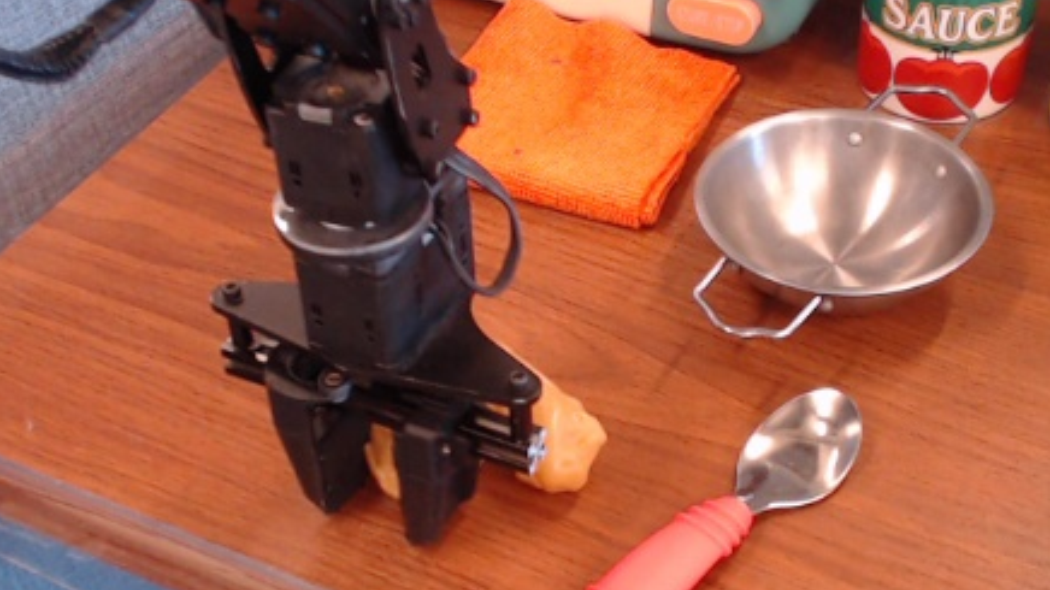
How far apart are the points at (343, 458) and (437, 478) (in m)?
0.05
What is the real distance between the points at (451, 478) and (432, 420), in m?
0.02
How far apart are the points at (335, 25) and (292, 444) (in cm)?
15.5
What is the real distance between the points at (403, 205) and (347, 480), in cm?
11.3
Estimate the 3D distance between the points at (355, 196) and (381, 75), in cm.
3.0
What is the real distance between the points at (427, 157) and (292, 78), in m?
0.04
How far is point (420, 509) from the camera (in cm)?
41.6
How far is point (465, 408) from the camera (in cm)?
40.0
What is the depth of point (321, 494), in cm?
43.5
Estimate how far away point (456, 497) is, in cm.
43.5
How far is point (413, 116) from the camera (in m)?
0.34
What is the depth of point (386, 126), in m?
0.35
